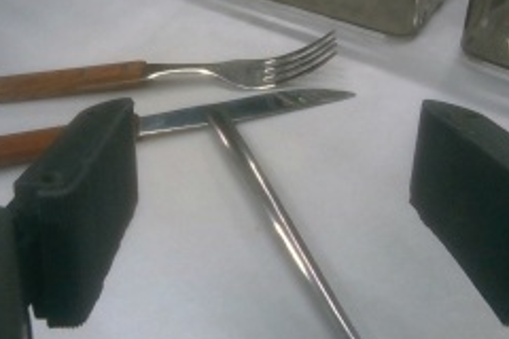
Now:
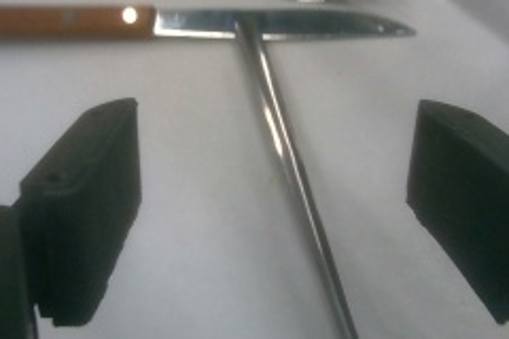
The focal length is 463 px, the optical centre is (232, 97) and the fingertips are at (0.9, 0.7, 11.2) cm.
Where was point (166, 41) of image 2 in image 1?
[150, 138]
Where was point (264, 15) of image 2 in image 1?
[229, 104]
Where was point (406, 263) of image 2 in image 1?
[394, 270]
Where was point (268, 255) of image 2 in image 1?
[266, 291]
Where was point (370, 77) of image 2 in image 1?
[326, 132]
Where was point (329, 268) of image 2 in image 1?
[323, 286]
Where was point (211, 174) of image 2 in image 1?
[203, 235]
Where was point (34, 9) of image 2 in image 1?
[36, 132]
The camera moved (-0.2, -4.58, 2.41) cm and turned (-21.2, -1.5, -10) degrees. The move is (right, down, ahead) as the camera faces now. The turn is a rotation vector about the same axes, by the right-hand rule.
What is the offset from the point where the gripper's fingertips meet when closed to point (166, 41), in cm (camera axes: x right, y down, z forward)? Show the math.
In image 1: (150, 138)
Lens distortion: small
Corrected for the turn = (150, 138) rotated by (21.2, 1.5, 10) degrees = (169, -51)
Shift in y = -51 − 41 = -92 px
Pixels from centre = -51 − 97 = -148 px
Depth = (focal length × move down − pixels from centre × move ahead) ÷ shift = (463 × (-4.58) − (-148) × 2.41) ÷ (-92) = (-2120.54 − (-356.68)) ÷ (-92) = -1763.86 ÷ (-92) = 19.2 cm
Right of the camera = (x − centre x) × depth ÷ focal length = (166 − 232) × 19.2 ÷ 463 = -2.7 cm
Down from the camera = (y − centre y) × depth ÷ focal length = (41 − 97) × 19.2 ÷ 463 = -2.3 cm
Offset = (right, down, depth) − fingertips = (-2.7, -2.3, 19.2) − (0.9, 0.7, 11.2) = (-3.6, -3.0, 8.0) cm
Is that point where the fingertips would close? no
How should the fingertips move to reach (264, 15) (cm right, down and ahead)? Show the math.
In image 1: (229, 104)
Lens distortion: small
Corrected for the turn = (229, 104) rotated by (21.2, 1.5, 10) degrees = (256, -73)
Shift in y = -73 − 15 = -88 px
Pixels from centre = -73 − 97 = -170 px
Depth = (focal length × move down − pixels from centre × move ahead) ÷ shift = (463 × (-4.58) − (-170) × 2.41) ÷ (-88) = (-2120.54 − (-409.7)) ÷ (-88) = -1710.84 ÷ (-88) = 19.4 cm
Right of the camera = (x − centre x) × depth ÷ focal length = (264 − 232) × 19.4 ÷ 463 = 1.3 cm
Down from the camera = (y − centre y) × depth ÷ focal length = (15 − 97) × 19.4 ÷ 463 = -3.4 cm
Offset = (right, down, depth) − fingertips = (1.3, -3.4, 19.4) − (0.9, 0.7, 11.2) = (0.4, -4.1, 8.2) cm
Is that point where the fingertips would close? no
